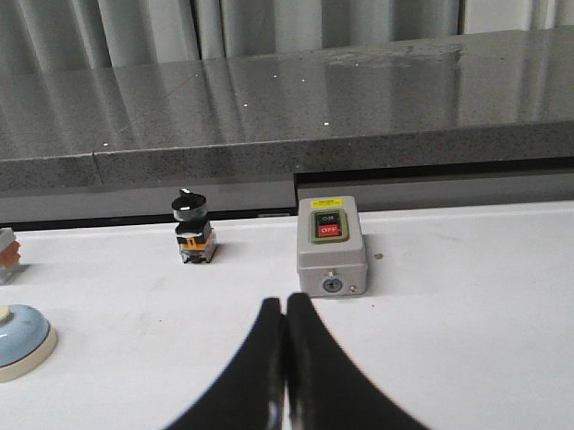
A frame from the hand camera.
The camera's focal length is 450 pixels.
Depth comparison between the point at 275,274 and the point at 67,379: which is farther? the point at 275,274
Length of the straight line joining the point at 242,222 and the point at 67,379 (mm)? approx. 248 mm
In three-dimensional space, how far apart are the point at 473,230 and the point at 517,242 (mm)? approx. 42 mm
